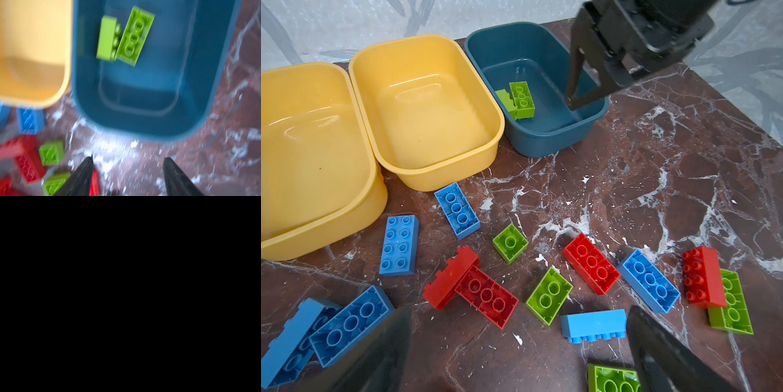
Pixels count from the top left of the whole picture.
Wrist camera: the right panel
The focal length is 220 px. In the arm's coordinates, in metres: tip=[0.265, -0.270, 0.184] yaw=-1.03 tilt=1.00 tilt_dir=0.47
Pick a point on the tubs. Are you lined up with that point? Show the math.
Tubs: at (443, 173)
Going straight down, the gripper lands at: (499, 329)
Offset right in the image ≈ -0.076 m
Offset up in the image ≈ 0.157 m
Image right, in the arm's axes = (cos(yaw), sin(yaw)) = (cos(-1.03), sin(-1.03)) = (0.515, -0.857)
Image up, in the arm's axes = (-sin(yaw), cos(yaw)) = (0.857, 0.515)
Move = offset right × image right + offset up × image up = -0.076 × (0.515, -0.857) + 0.157 × (0.857, 0.515) = (0.095, 0.146) m
New position = tip + move = (0.265, -0.270) + (0.095, 0.146) = (0.360, -0.124) m
Distance to move = √(0.095² + 0.146²) = 0.174 m
Lined up (within 0.02 m)? 0.174 ≥ 0.02, so no
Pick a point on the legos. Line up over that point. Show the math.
Legos: at (590, 263)
Going straight down, the gripper lands at: (499, 329)
Offset right in the image ≈ 0.110 m
Offset up in the image ≈ 0.065 m
Image right, in the arm's axes = (cos(yaw), sin(yaw)) = (cos(-1.03), sin(-1.03)) = (0.515, -0.857)
Image up, in the arm's axes = (-sin(yaw), cos(yaw)) = (0.857, 0.515)
Move = offset right × image right + offset up × image up = 0.110 × (0.515, -0.857) + 0.065 × (0.857, 0.515) = (0.112, -0.061) m
New position = tip + move = (0.265, -0.270) + (0.112, -0.061) = (0.377, -0.331) m
Distance to move = √(0.112² + (-0.061)²) = 0.128 m
Lined up before the move (within 0.02 m)? 0.128 ≥ 0.02, so no
